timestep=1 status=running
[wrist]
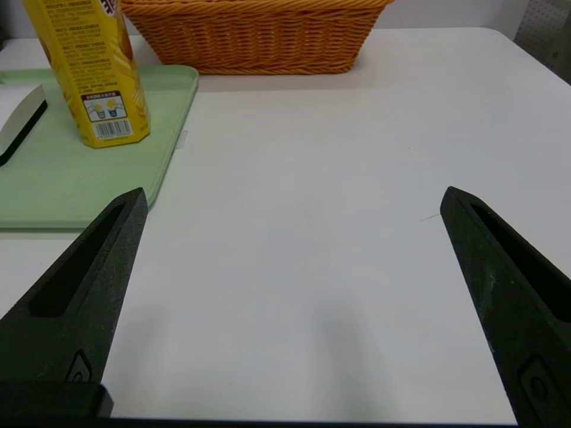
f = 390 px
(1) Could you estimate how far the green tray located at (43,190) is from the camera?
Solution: 28.7 cm.
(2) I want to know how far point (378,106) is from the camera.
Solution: 39.1 cm.
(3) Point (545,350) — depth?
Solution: 7.3 cm.
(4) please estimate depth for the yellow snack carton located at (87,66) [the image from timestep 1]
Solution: 28.1 cm.
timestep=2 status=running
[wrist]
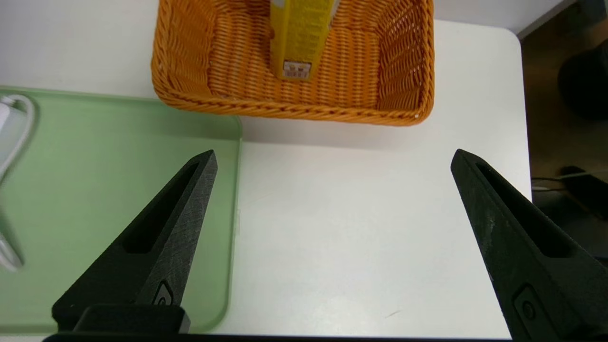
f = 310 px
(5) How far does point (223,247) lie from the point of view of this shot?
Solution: 36.6 cm.
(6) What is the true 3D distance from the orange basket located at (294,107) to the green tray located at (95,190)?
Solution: 25.5 cm.
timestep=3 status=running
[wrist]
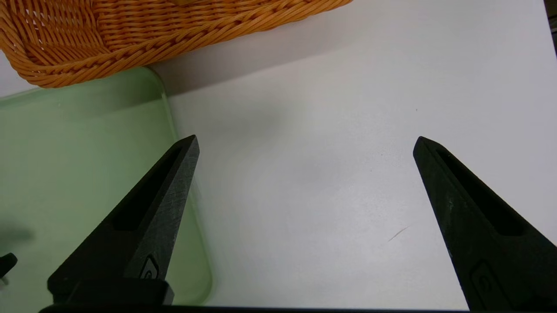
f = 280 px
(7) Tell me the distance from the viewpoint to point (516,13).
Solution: 29.3 cm.
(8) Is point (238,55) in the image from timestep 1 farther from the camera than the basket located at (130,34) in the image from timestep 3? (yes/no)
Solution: Yes.
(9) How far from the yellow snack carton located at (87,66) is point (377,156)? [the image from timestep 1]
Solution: 23.9 cm.
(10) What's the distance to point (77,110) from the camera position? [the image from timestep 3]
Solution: 30.5 cm.
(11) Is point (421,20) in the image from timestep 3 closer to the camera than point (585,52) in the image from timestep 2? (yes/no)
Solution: Yes.
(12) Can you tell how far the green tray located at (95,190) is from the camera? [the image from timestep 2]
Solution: 35.9 cm.
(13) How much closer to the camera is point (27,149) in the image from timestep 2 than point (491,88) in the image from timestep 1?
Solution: 6.6 cm.
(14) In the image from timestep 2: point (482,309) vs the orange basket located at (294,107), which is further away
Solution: Point (482,309).
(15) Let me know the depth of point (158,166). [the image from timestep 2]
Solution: 37.2 cm.
